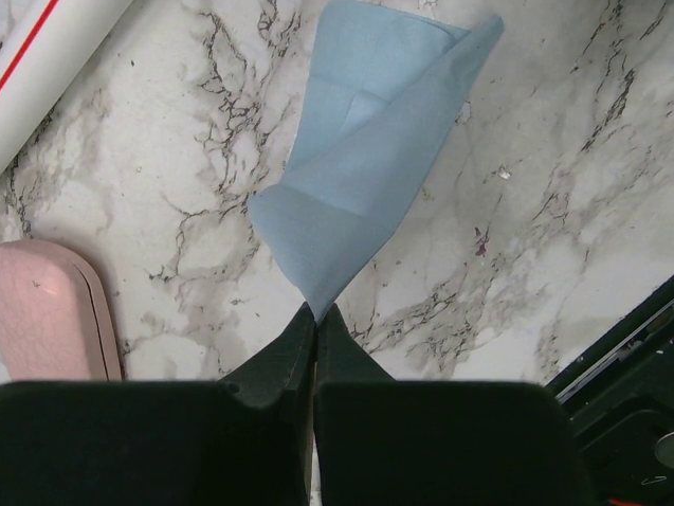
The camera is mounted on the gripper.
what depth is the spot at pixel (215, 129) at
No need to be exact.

Approx. 8 inches.

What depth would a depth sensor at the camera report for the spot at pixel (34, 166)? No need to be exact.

Approx. 9 inches.

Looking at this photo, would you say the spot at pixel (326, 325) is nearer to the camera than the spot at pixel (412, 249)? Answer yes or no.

Yes.

